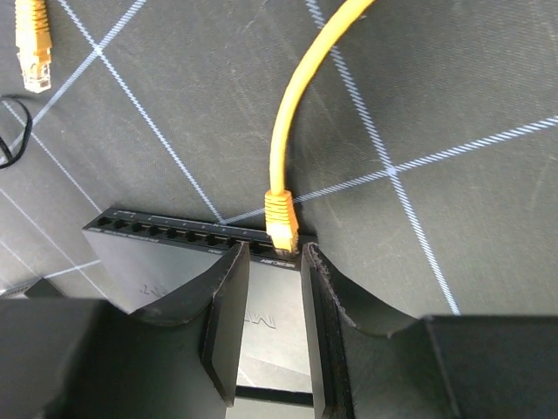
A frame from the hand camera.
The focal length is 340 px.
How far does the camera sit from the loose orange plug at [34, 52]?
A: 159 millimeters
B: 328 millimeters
A
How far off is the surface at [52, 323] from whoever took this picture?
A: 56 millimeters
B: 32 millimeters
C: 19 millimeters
B
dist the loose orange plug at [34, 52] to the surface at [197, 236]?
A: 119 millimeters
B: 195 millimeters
A
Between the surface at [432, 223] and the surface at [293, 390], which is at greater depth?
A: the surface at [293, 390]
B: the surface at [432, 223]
A
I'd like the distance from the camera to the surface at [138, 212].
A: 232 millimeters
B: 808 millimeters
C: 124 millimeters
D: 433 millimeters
A
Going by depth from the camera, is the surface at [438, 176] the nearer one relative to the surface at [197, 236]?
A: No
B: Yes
B
